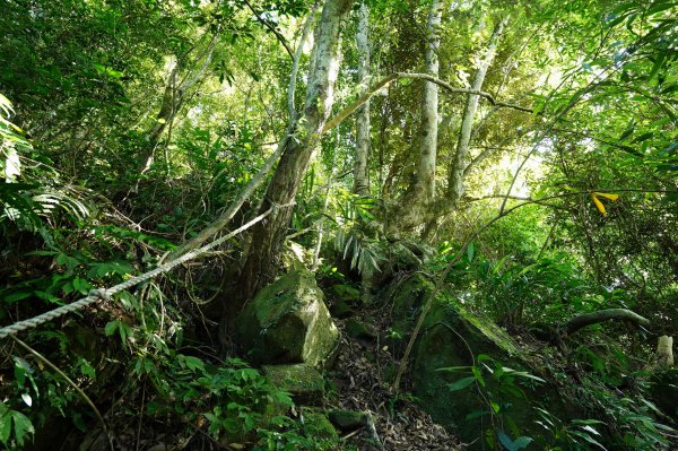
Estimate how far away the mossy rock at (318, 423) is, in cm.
265.2
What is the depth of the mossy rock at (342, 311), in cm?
481.6
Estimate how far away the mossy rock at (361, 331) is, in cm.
439.1
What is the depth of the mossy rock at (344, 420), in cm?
293.2
